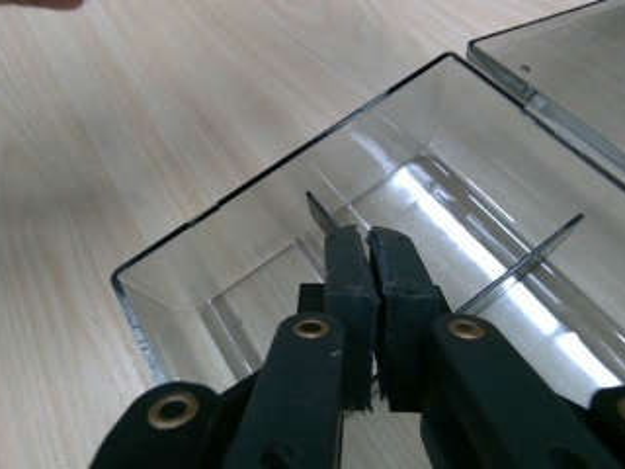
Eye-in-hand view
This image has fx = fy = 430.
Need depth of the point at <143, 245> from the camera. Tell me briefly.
Roughly 0.174 m from the viewpoint.

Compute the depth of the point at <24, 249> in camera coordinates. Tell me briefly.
Roughly 0.184 m.

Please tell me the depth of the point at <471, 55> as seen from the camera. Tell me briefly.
It's about 0.130 m away.

